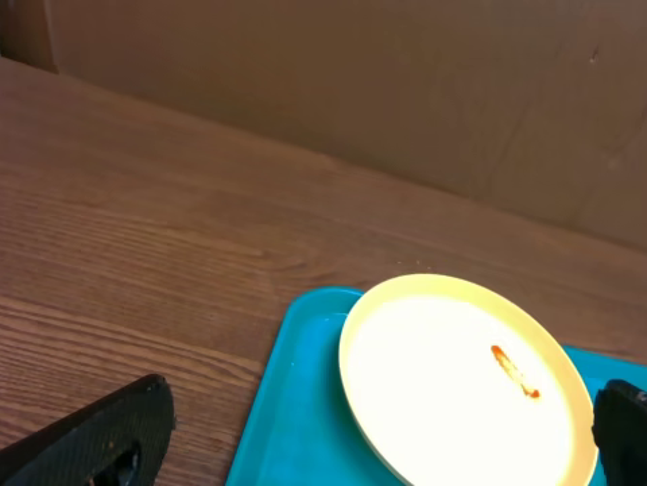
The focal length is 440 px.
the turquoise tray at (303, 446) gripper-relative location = 4.6 cm left; 14.4 cm down; 10.5 cm forward
